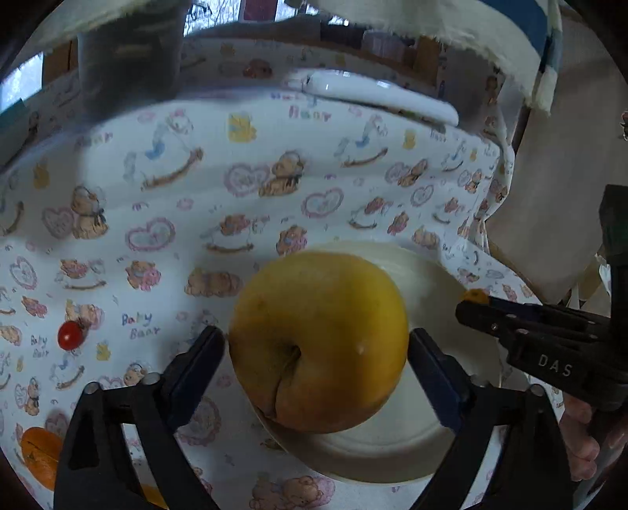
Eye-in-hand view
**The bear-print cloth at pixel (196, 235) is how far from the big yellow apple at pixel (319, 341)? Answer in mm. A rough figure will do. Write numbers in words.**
One hundred twenty-one millimetres

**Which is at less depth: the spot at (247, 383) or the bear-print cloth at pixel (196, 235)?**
The spot at (247, 383)

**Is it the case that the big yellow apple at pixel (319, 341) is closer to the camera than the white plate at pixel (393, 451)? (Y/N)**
Y

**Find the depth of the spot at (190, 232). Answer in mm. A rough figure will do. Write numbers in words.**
One hundred fifty millimetres

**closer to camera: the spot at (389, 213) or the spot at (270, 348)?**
The spot at (270, 348)

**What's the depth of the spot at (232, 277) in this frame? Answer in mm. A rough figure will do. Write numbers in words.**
One hundred ninety-five millimetres

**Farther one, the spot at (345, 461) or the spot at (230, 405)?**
The spot at (230, 405)

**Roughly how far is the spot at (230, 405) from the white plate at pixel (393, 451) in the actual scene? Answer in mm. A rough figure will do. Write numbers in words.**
One hundred five millimetres

